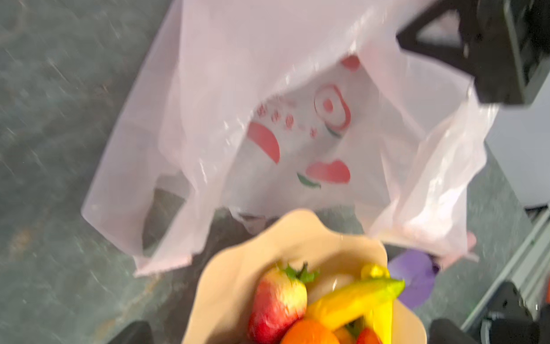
The picture puts the point at 327,236 at a depth of 31.9 cm.
Judging by eye, the point at 255,337 is 27.1 cm from the camera.
Depth-wise, of the point at 381,330 and the point at 15,300, the nearer is the point at 15,300.
The picture puts the point at 127,199 at a depth of 30.1 cm.
From the lens, the point at 95,265 is about 27.5 cm away.
The Euclidean distance from the point at 327,236 to the point at 127,199 measures 20.7 cm.
The z-distance from the camera to the point at 121,227 is 29.2 cm.
